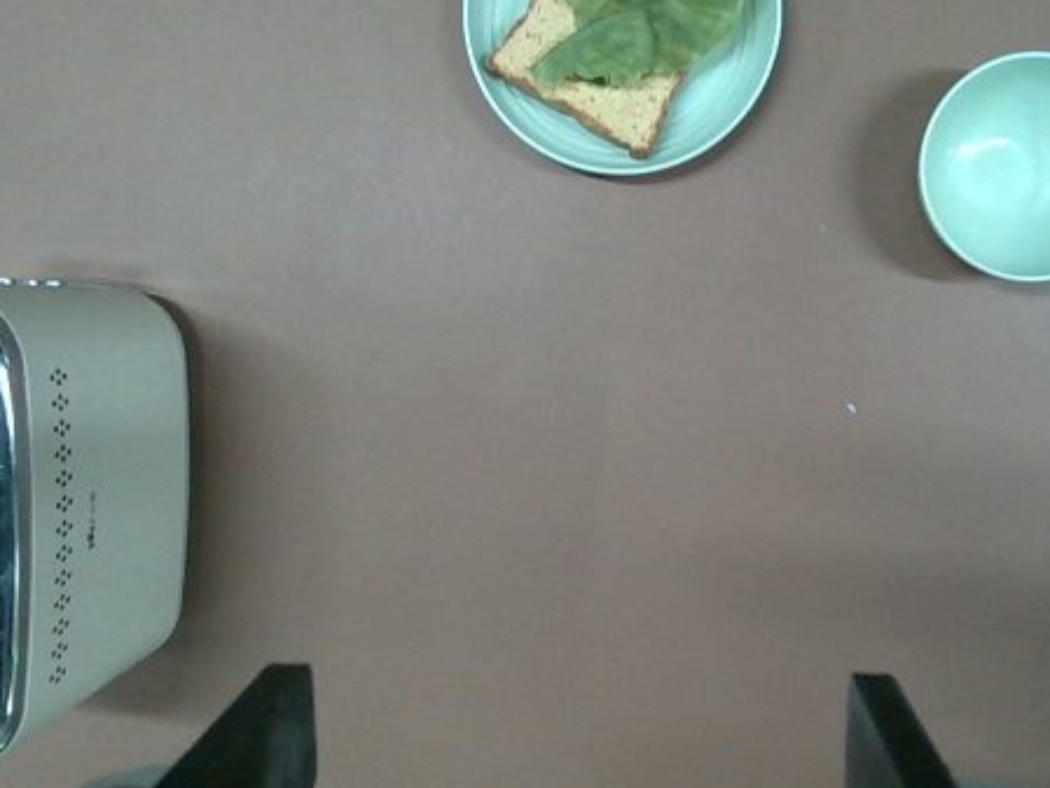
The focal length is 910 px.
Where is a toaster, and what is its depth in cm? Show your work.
Position in the image: (36, 394)
Opposite edges: (36, 279), (36, 726)
Size in pixels = 726 - 279 = 447 px
Real size ≈ 23.9 cm
Distance = focal length * real size / size in pixels = 910 * 23.9 / 447 = 48.7 cm
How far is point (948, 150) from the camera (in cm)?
56.4
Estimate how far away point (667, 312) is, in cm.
59.5
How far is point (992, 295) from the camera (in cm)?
59.1
